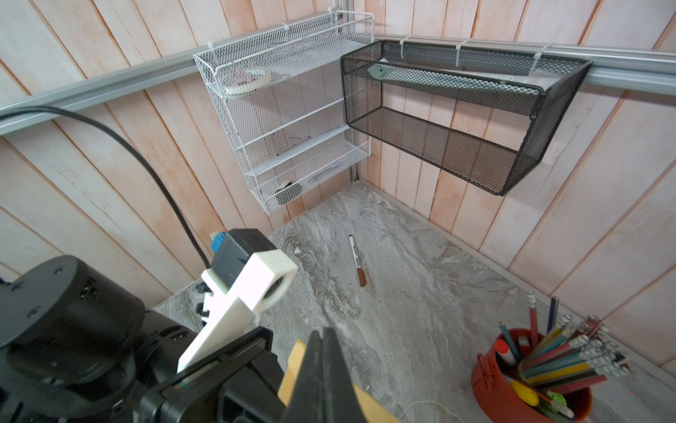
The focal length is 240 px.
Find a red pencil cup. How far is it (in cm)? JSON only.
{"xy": [501, 404], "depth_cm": 31.8}
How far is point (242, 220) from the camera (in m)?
0.657
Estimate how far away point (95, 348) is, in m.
0.147
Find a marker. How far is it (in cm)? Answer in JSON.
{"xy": [360, 272], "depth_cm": 56.0}
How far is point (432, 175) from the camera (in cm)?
60.5
